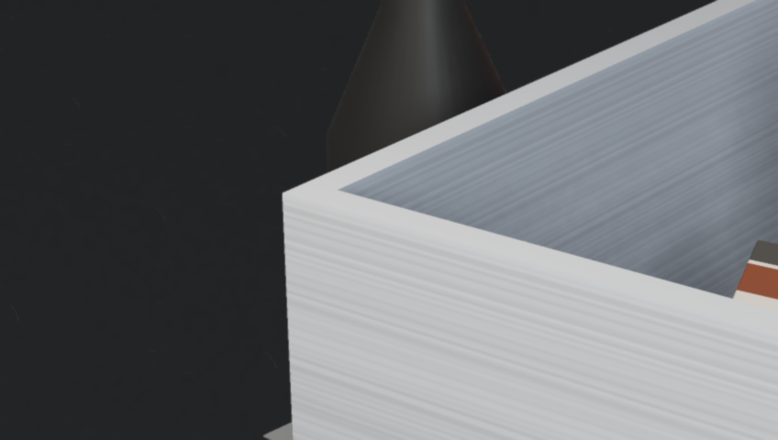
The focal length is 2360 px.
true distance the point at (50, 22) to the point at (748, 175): 313.5 centimeters.
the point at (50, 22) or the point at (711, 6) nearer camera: The point at (711, 6).
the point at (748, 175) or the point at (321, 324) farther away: The point at (748, 175).
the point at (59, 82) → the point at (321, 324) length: 299.2 centimeters.
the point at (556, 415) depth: 70.6 centimeters.
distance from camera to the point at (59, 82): 369.9 centimeters.
